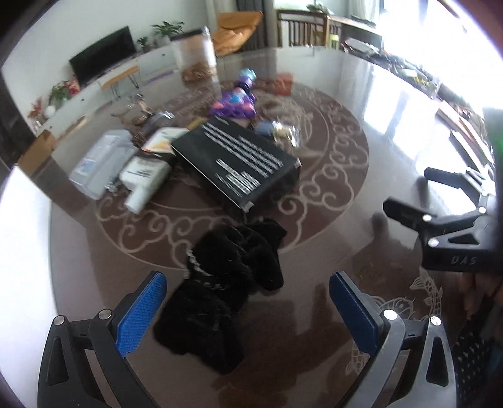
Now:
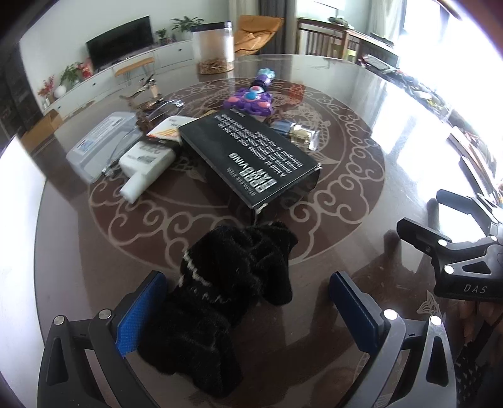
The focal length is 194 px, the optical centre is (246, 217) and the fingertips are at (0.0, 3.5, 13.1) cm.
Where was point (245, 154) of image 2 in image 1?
[231, 159]
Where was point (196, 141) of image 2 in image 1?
[186, 152]
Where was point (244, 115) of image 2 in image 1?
[227, 122]
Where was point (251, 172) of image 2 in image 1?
[238, 176]
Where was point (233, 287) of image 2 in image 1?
[226, 274]
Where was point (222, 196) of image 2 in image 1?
[216, 199]
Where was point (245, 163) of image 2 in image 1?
[232, 167]
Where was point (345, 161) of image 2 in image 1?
[328, 151]
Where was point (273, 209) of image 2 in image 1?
[263, 205]
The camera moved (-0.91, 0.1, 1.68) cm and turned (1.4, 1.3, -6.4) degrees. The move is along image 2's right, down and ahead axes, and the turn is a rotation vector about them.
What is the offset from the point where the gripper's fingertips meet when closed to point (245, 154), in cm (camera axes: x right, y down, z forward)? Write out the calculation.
Same point in image 1: (231, 159)
Lens distortion: small
With the camera's turn undone = (231, 159) rotated by (-1.4, -1.3, 6.4) degrees = (233, 162)
Disparity in x = 233 - 245 = -12 px
Pixels from centre = 233 - 246 = -13 px
Depth = (focal length * move right - pixels from centre * move ahead) / disparity = (194 * (-0.91) - (-13) * 1.68) / (-12) = (-176.54 - (-21.84)) / (-12) = -154.7 / (-12) = 12.9 cm
Right of the camera: about -0.1 cm
Down from the camera: about -4.4 cm
From the fingertips = (right, down, depth) - fingertips = (-0.1, -4.4, 12.9) - (0.0, 3.5, 13.1) = (-0.1, -7.9, -0.2) cm
Would the fingertips close on that exact spot? no
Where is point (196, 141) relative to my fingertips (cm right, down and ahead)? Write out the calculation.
Same point in image 1: (186, 152)
Lens distortion: small
With the camera's turn undone = (186, 152) rotated by (-1.4, -1.3, 6.4) degrees = (189, 150)
Disparity in y = 150 - 141 = 9 px, too small to triangulate
Estimated depth: about 13.2 cm
Right of the camera: about -3.7 cm
Down from the camera: about -5.6 cm
From the fingertips = (right, down, depth) - fingertips = (-3.7, -5.6, 13.2) - (0.0, 3.5, 13.1) = (-3.7, -9.1, 0.1) cm
Would the fingertips close on that exact spot? no
